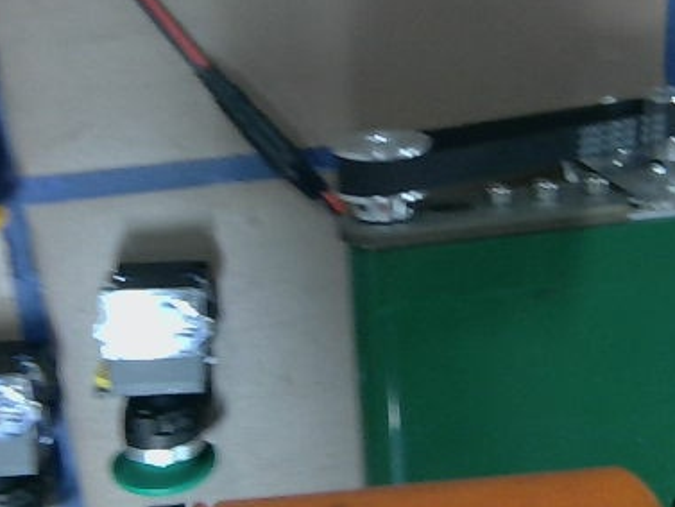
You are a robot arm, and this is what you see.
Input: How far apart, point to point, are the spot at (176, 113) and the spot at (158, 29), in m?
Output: Around 0.028 m.
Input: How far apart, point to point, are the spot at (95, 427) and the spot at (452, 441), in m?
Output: Around 0.146 m.
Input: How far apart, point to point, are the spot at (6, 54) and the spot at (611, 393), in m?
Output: Around 0.222 m.
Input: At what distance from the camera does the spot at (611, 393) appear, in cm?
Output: Around 25.6 cm.
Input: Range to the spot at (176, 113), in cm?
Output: Around 28.4 cm.
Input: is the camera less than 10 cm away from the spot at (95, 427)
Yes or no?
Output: No.
